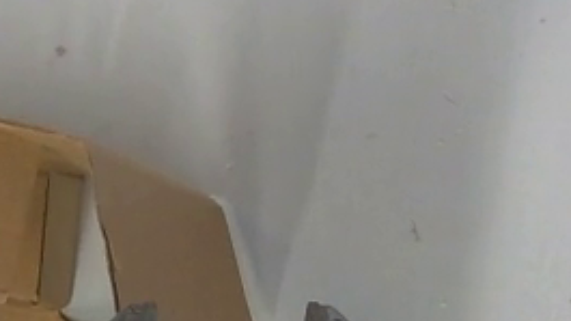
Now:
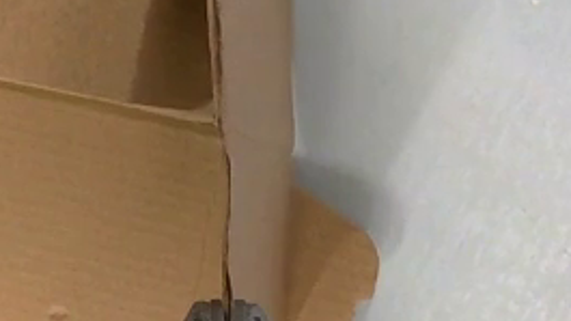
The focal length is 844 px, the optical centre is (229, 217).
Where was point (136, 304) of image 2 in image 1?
out of view
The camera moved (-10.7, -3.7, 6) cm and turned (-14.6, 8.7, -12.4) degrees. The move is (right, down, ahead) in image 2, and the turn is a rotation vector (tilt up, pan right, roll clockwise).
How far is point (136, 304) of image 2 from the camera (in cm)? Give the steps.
Same point in image 1: out of view, so can't triangulate
Depth by eye ≈ 24.1 cm
